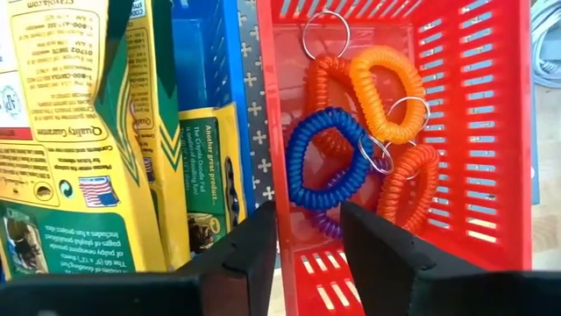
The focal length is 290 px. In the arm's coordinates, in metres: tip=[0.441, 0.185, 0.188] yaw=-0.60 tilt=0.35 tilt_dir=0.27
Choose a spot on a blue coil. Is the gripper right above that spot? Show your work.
Blue coil: at (318, 200)
Spot straight below the gripper: (284, 191)
Offset right in the picture ≈ 0.019 m
Offset up in the picture ≈ -0.006 m
Picture right, in the arm's axes = (cos(yaw), sin(yaw)) = (cos(-0.60), sin(-0.60)) = (0.825, -0.565)
Picture up, in the arm's axes = (-sin(yaw), cos(yaw)) = (0.565, 0.825)
Move = offset right × picture right + offset up × picture up = 0.019 × (0.825, -0.565) + (-0.006) × (0.565, 0.825) = (0.012, -0.016) m
New position = tip + move = (0.441, 0.185) + (0.012, -0.016) = (0.453, 0.169) m
Distance to move = √(0.012² + (-0.016)²) = 0.02000 m
Lined up (within 0.02 m)? 0.02000 ≥ 0.02, so no
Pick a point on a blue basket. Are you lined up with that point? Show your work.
Blue basket: at (209, 71)
Spot straight below the gripper: (284, 191)
Offset right in the picture ≈ -0.038 m
Offset up in the picture ≈ 0.060 m
Picture right, in the arm's axes = (cos(yaw), sin(yaw)) = (cos(-0.60), sin(-0.60)) = (0.825, -0.565)
Picture up, in the arm's axes = (-sin(yaw), cos(yaw)) = (0.565, 0.825)
Move = offset right × picture right + offset up × picture up = -0.038 × (0.825, -0.565) + 0.060 × (0.565, 0.825) = (0.003, 0.071) m
New position = tip + move = (0.441, 0.185) + (0.003, 0.071) = (0.444, 0.256) m
Distance to move = √(0.003² + 0.071²) = 0.071 m
Lined up (within 0.02 m)? 0.071 ≥ 0.02, so no
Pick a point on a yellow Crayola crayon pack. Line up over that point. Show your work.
Yellow Crayola crayon pack: at (79, 224)
Spot straight below the gripper: (284, 191)
Offset right in the picture ≈ -0.076 m
Offset up in the picture ≈ 0.001 m
Picture right, in the arm's axes = (cos(yaw), sin(yaw)) = (cos(-0.60), sin(-0.60)) = (0.825, -0.565)
Picture up, in the arm's axes = (-sin(yaw), cos(yaw)) = (0.565, 0.825)
Move = offset right × picture right + offset up × picture up = -0.076 × (0.825, -0.565) + 0.001 × (0.565, 0.825) = (-0.062, 0.044) m
New position = tip + move = (0.441, 0.185) + (-0.062, 0.044) = (0.379, 0.229) m
Distance to move = √((-0.062)² + 0.044²) = 0.076 m
Lined up already (within 0.02 m)? 0.076 ≥ 0.02, so no
